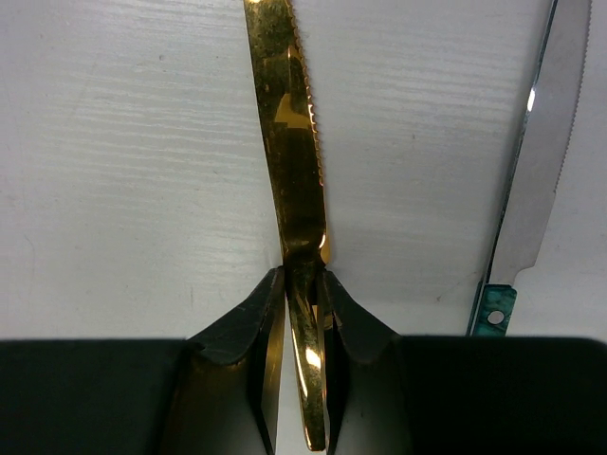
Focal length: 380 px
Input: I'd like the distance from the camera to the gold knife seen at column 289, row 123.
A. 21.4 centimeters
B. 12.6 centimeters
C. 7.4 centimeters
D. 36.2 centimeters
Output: B.
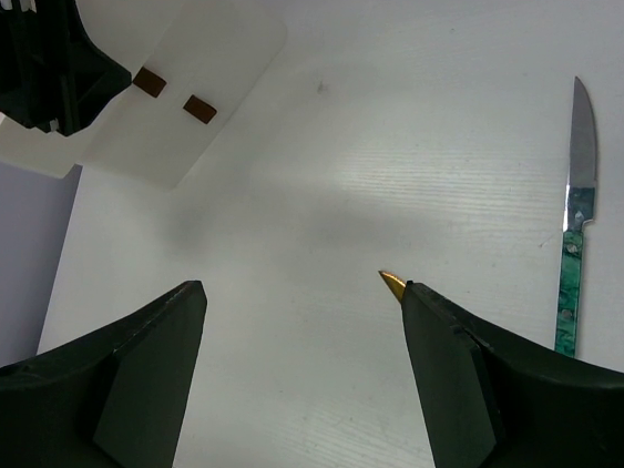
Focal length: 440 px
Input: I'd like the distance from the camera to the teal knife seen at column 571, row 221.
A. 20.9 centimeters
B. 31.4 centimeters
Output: B.
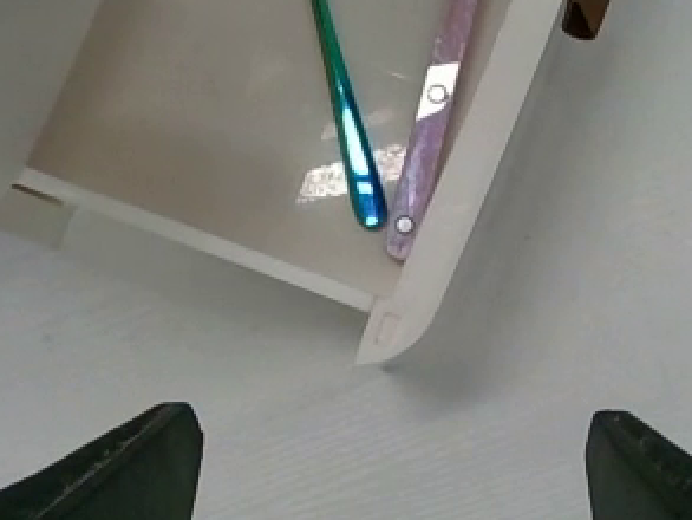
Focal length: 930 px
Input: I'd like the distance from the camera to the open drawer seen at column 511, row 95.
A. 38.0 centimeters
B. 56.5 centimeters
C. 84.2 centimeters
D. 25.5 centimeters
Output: D.
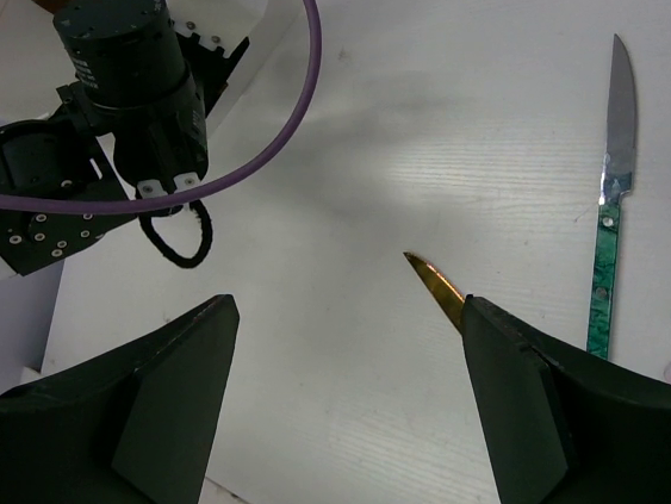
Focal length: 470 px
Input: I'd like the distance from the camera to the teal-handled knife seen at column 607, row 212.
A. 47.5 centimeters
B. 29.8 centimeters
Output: B.
